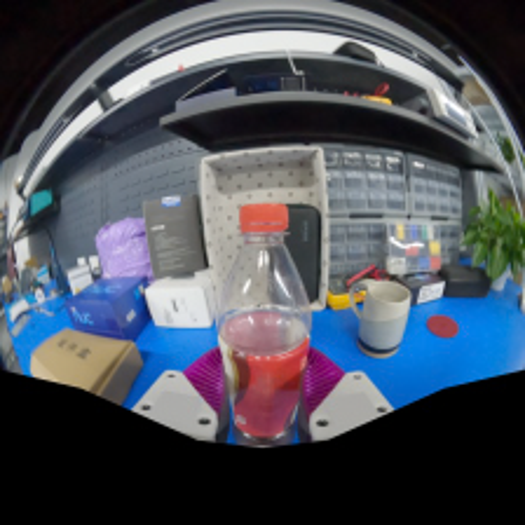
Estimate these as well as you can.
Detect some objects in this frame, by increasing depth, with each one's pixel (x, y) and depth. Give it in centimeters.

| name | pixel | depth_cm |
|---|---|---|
| beige ceramic mug | [383, 319] | 24.6 |
| blue box | [111, 308] | 30.0 |
| black case | [303, 230] | 39.4 |
| white box | [172, 303] | 39.8 |
| beige fabric storage bin | [228, 181] | 44.9 |
| dark gray box | [174, 235] | 45.2 |
| purple plastic bag | [123, 251] | 45.6 |

